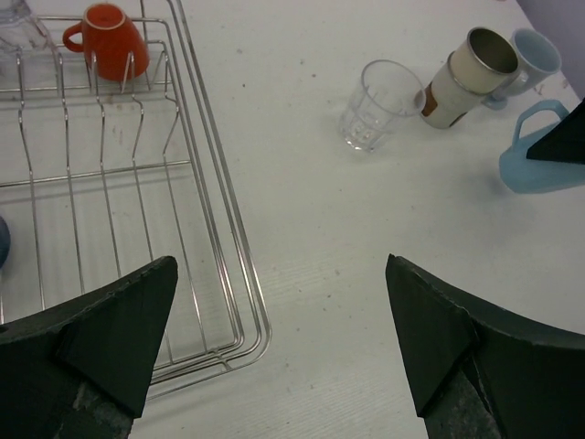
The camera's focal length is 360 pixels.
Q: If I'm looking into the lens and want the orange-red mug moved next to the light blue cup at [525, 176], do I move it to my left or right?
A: left
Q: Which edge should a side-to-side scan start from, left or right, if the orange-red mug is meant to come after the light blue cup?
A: right
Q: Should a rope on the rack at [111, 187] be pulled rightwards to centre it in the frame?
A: yes
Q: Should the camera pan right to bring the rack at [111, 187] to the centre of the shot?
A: no
